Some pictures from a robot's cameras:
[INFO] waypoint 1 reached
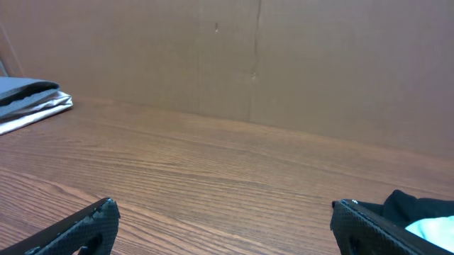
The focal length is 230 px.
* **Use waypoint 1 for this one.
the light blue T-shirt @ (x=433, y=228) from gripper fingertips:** 0.348 m
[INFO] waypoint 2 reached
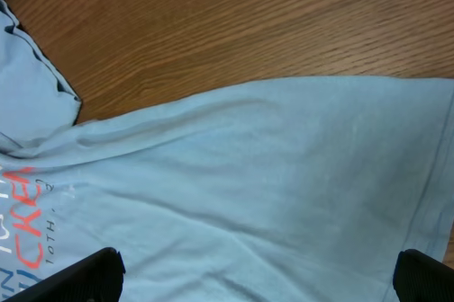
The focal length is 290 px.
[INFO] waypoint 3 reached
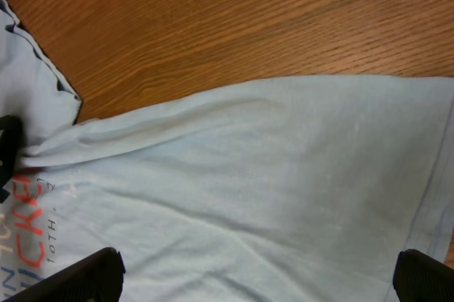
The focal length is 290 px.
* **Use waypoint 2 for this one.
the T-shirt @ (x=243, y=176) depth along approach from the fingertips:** 0.169 m
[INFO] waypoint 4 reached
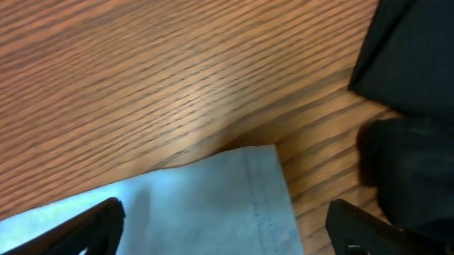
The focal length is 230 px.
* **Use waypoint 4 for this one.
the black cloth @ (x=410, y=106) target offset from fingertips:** Right 0.092 m, up 0.033 m and forward 0.036 m
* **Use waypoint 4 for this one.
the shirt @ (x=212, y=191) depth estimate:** 0.125 m
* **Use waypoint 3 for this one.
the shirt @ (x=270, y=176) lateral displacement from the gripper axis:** Right 0.010 m
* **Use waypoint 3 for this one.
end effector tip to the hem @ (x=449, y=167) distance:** 0.182 m
